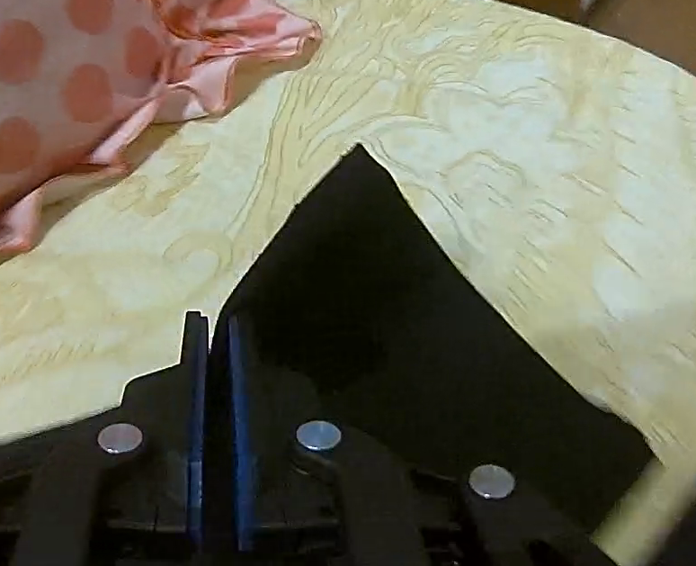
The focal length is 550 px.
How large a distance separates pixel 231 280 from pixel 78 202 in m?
0.090

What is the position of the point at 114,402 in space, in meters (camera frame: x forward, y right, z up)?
(0.171, -0.075, -0.042)

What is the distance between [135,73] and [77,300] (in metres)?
0.122

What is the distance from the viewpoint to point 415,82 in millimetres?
238

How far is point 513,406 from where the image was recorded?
0.502 ft

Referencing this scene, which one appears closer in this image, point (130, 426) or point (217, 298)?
point (130, 426)

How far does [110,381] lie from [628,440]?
0.165 metres

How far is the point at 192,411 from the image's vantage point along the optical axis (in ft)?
0.285

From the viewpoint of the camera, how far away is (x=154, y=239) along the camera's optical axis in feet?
0.682

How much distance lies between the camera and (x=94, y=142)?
0.239 metres

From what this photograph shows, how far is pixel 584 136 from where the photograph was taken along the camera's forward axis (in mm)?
209

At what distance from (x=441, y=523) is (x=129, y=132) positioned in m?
0.215

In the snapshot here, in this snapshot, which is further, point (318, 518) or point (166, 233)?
point (166, 233)

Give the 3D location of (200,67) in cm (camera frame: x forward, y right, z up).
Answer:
(24.5, -6.8, 10.2)

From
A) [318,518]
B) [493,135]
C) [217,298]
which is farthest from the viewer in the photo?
[493,135]

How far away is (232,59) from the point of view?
23.4 cm

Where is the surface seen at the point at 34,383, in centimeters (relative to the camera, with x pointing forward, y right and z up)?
(17.6, -11.0, -4.0)

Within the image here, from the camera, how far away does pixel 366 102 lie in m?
0.235

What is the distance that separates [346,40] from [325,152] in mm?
79

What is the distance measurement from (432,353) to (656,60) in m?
0.189

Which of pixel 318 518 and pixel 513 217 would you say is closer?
pixel 318 518

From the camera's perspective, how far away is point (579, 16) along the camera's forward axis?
4.312 feet

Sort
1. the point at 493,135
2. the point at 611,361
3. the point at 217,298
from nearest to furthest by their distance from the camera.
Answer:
the point at 611,361, the point at 217,298, the point at 493,135
